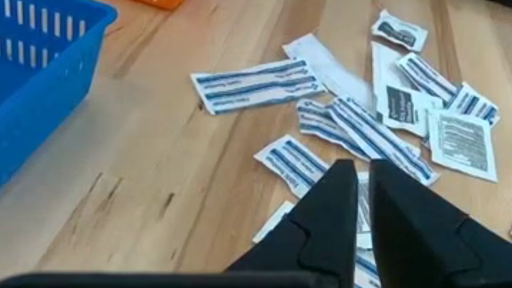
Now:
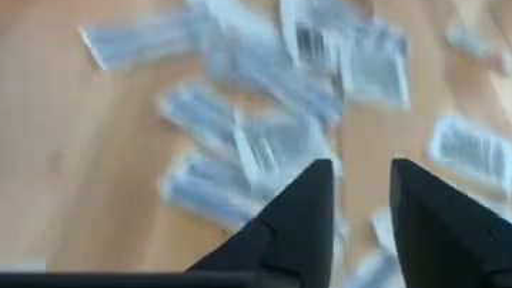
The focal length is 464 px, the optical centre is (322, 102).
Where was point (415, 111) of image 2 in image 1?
[502, 183]
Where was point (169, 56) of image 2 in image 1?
[268, 105]
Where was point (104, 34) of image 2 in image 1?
[212, 79]
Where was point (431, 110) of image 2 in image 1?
out of view
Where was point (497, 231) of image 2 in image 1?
on the gripper
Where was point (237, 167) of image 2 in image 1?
hidden
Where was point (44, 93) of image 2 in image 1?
[159, 130]
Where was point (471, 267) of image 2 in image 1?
on the gripper
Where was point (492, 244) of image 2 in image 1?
on the gripper
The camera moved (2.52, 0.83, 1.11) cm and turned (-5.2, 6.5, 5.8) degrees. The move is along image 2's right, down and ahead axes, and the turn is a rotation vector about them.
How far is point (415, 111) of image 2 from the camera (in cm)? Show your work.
Match in image 1: (502, 183)
Lens distortion: small
Corrected for the turn = (502, 183) rotated by (5.2, -6.5, -5.8) degrees = (447, 123)
Shift in x = 447 − 415 = 32 px
Pixels from centre = 447 − 322 = 125 px
Depth = (focal length × move right − pixels from centre × move ahead) ÷ shift = (464 × 2.52 − 125 × 1.11) ÷ 32 = (1169.28 − 138.75) ÷ 32 = 1030.53 ÷ 32 = 32.2 cm
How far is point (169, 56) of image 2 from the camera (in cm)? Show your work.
Match in image 1: (268, 105)
Lens distortion: small
Corrected for the turn = (268, 105) rotated by (5.2, -6.5, -5.8) degrees = (212, 71)
Shift in x = 212 − 169 = 43 px
Pixels from centre = 212 − 322 = -110 px
Depth = (focal length × move right − pixels from centre × move ahead) ÷ shift = (464 × 2.52 − (-110) × 1.11) ÷ 43 = (1169.28 − (-122.1)) ÷ 43 = 1291.38 ÷ 43 = 30.0 cm
